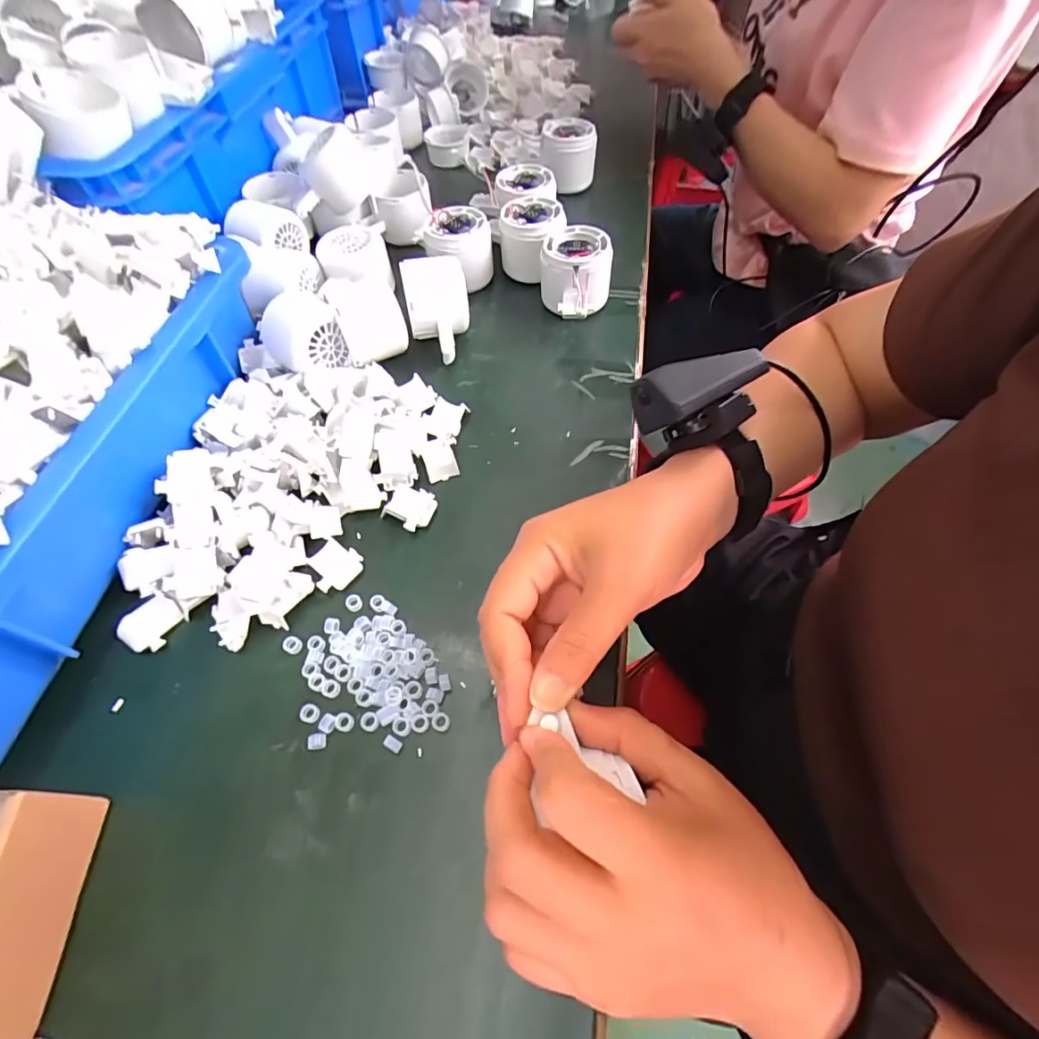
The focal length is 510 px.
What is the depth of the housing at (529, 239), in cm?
46.3
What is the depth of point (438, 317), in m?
0.383
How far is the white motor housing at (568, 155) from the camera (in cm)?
54.5
